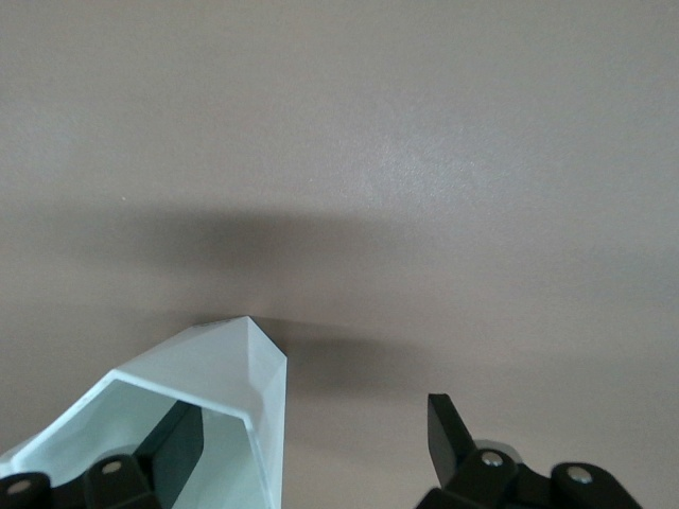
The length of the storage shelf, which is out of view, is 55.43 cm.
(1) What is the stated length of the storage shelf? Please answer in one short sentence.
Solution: The stated length of the storage shelf is 55.43 cm.
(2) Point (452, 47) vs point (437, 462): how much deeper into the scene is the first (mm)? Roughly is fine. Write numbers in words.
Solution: Seventy millimetres.
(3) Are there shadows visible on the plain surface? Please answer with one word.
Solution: Yes
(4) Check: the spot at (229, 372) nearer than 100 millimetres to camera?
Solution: No.
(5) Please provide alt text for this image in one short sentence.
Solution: A robotic gripper with black fingers is positioned beside a hollow, angular white object over a plain greyish-beige surface.
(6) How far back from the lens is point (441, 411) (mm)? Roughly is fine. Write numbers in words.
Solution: One hundred thirty-four millimetres.
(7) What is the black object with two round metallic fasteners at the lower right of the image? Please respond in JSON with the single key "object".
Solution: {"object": "gripper finger"}
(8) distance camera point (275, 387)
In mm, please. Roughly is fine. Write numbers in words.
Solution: One hundred ninety-five millimetres.
